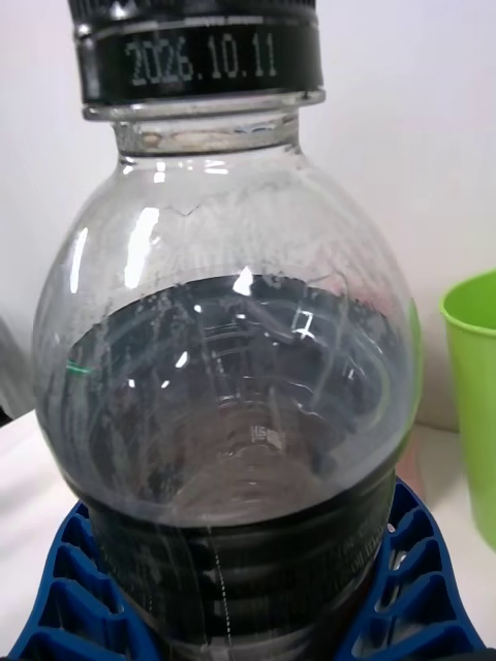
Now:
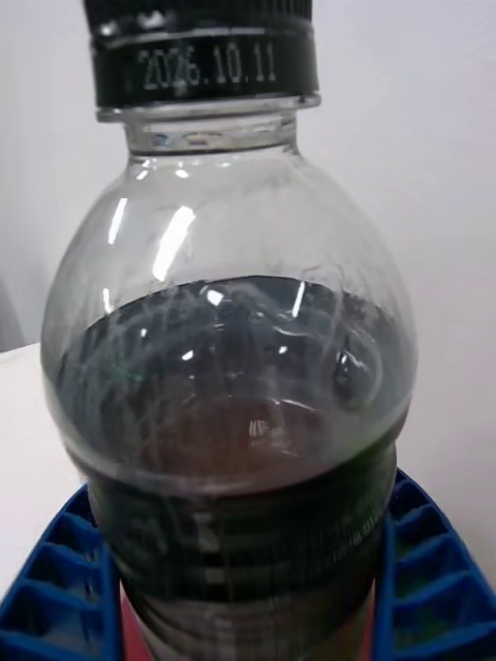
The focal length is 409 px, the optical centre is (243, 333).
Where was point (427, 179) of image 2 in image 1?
[314, 125]
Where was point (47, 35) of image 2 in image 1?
[77, 143]
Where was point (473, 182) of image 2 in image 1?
[332, 118]
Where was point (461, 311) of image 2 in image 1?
[352, 178]
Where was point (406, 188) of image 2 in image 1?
[307, 134]
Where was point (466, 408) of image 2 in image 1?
[375, 226]
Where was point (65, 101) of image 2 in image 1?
[97, 178]
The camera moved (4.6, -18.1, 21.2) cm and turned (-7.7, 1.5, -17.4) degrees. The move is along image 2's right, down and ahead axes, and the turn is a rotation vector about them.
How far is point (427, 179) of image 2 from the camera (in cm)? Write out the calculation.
Same point in image 1: (314, 125)
Lens distortion: small
Without the rotation = (314, 125) rotated by (7.7, -1.5, 17.4) degrees = (380, 85)
Disparity in y = 85 − 179 = -94 px
Pixels from centre = 85 − 333 = -248 px
Depth = (focal length × move down − pixels from centre × move ahead) / disparity = (409 × (-18.1) − (-248) × 21.2) / (-94) = (-7402.9 − (-5257.6)) / (-94) = -2145.3 / (-94) = 22.8 cm
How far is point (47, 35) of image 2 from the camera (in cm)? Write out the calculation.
Same point in image 1: (77, 143)
Lens distortion: too large to triangulate
Depth ≈ 51.2 cm
